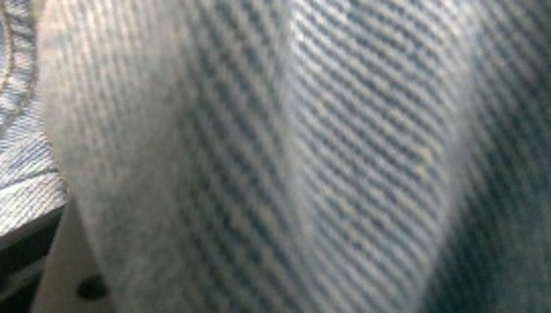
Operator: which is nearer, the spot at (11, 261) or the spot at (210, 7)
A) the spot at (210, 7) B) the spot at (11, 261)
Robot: A
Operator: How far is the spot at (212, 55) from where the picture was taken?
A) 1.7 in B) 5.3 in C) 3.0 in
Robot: A
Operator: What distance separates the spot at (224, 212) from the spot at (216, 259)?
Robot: 0.2 in.
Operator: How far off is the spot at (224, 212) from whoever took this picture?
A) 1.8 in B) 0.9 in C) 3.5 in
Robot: A
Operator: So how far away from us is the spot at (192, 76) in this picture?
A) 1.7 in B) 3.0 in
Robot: A
